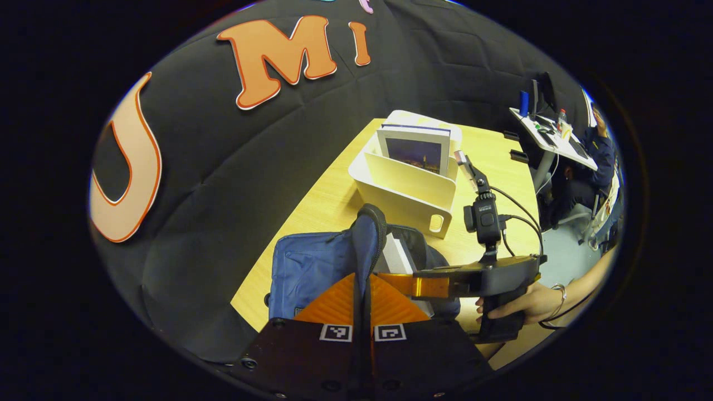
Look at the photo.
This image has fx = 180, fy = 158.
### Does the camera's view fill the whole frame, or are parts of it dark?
The view is a wide fisheye oval, and the edges and corners of the frame are black.

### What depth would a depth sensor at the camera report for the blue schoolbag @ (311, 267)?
~35 centimeters.

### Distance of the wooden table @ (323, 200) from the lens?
~60 centimeters.

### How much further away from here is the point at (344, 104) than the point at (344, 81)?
~8 centimeters.

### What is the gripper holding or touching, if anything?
The strap or edge of a blue bag, it seems

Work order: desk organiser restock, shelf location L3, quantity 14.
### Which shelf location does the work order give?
The work order gives shelf location L3.

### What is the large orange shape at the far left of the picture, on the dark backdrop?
A cut-out letter, like a J or U

